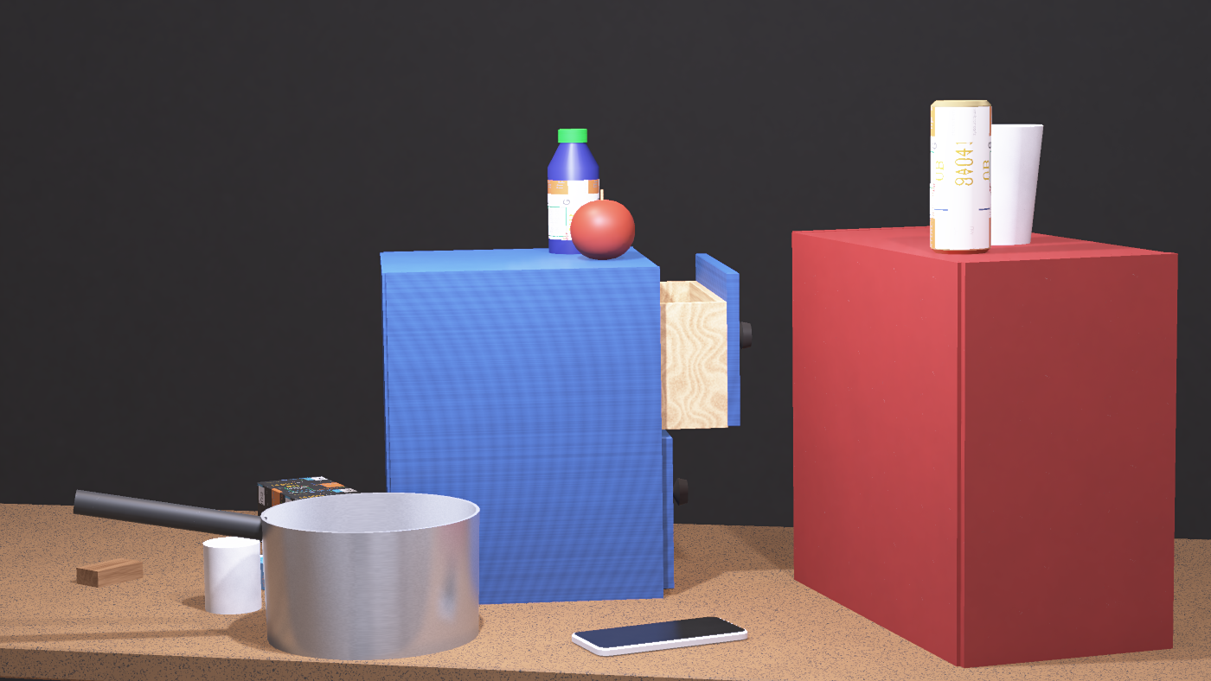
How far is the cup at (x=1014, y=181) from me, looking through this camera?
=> 2.30 meters.
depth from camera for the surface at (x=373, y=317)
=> 5.12 meters.
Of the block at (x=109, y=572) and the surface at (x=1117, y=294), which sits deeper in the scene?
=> The block at (x=109, y=572).
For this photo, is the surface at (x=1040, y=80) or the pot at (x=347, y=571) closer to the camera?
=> The pot at (x=347, y=571).
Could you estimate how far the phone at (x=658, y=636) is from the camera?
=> 2.27 meters.
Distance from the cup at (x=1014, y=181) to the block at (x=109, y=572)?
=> 0.99 meters.
